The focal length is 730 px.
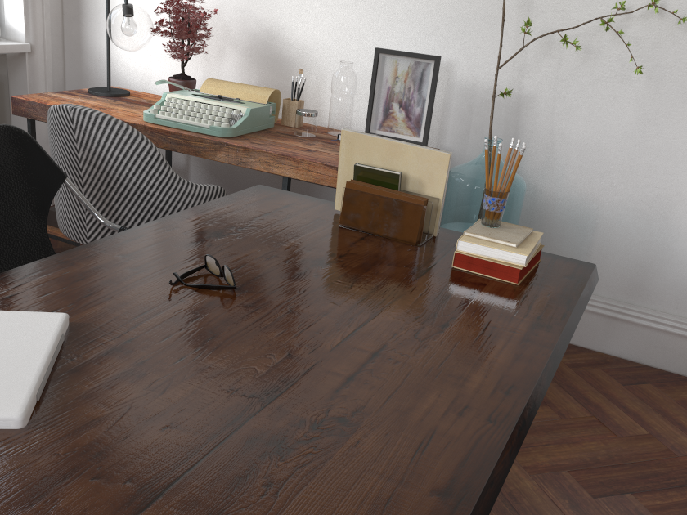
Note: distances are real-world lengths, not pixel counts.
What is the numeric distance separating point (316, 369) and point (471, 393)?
25cm

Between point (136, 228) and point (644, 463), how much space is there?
5.82 ft

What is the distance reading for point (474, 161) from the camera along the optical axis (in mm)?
2863

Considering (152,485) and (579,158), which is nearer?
(152,485)

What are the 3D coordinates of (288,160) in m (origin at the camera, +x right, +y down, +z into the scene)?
(-0.20, -0.36, 2.68)

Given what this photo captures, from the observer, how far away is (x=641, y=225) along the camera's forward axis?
2965 millimetres

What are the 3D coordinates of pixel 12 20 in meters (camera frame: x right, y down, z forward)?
(-1.73, -1.24, 3.78)

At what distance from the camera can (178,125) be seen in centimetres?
288

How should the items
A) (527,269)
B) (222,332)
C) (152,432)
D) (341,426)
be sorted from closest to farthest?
(152,432) < (341,426) < (222,332) < (527,269)

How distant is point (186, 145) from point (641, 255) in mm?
1883

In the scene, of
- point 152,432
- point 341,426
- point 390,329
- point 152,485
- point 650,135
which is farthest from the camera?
point 650,135

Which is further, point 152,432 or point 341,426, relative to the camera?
point 341,426

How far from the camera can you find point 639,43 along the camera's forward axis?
110 inches

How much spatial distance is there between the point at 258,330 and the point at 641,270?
7.22 ft

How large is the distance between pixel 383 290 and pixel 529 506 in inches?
38.4

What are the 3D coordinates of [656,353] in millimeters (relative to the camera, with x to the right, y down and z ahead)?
(1301, 401, 3059)

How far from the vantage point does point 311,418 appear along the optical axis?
104 cm

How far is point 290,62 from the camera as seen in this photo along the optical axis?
3.44 meters

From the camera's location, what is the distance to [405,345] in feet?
4.26

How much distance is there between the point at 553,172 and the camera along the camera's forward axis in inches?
120

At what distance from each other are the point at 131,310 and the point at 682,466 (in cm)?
193

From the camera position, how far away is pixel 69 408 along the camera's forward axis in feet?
3.26

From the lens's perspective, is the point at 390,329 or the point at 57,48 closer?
the point at 390,329
